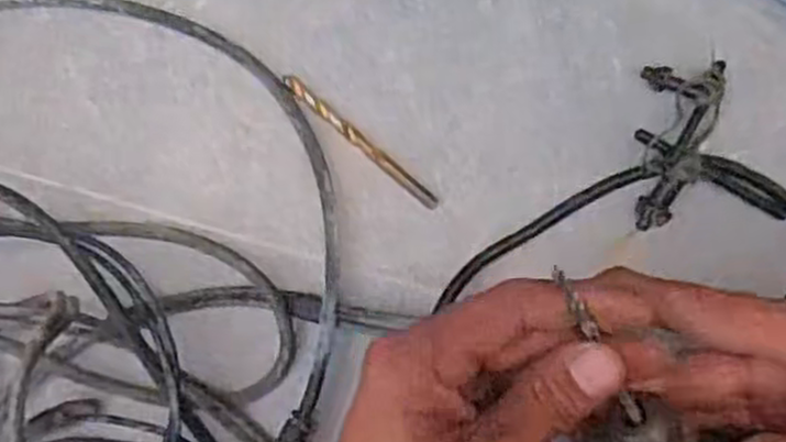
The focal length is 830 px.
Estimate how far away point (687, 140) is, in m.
0.366
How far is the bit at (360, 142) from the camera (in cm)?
40.0
